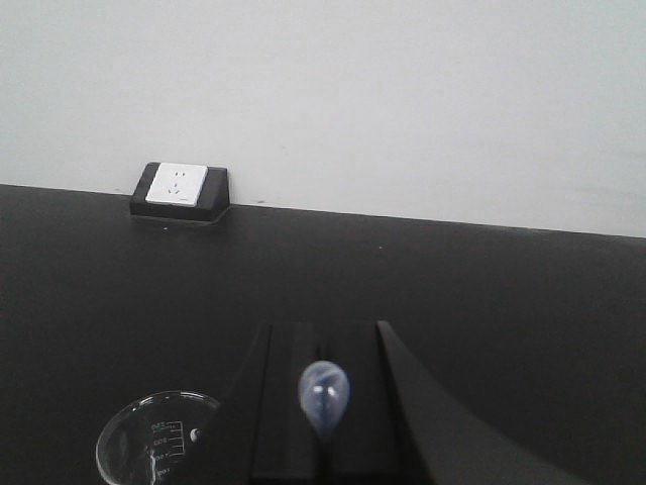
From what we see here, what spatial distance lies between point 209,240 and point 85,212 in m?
0.244

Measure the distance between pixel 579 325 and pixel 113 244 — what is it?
62.2cm

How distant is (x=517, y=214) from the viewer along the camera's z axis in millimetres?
821

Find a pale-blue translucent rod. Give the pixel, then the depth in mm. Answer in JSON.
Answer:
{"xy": [323, 395], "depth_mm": 89}

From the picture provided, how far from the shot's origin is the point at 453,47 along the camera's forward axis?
736 millimetres

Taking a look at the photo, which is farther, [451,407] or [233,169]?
[233,169]

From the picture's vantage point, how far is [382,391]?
0.311 feet

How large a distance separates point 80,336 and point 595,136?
2.444 ft

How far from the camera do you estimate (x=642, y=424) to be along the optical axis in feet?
1.440

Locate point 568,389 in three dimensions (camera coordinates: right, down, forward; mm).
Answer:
(233, 155, 478)

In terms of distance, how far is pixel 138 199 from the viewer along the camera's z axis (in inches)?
32.20

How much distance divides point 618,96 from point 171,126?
2.278 feet

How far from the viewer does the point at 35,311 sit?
0.566 meters

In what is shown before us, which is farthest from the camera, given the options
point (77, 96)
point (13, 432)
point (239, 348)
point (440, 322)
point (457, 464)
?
point (77, 96)

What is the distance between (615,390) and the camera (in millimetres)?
478

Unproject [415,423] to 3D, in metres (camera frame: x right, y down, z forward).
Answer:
(0.015, 0.031, 0.079)

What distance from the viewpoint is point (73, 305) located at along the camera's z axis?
1.902 feet

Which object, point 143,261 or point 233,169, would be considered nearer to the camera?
point 143,261
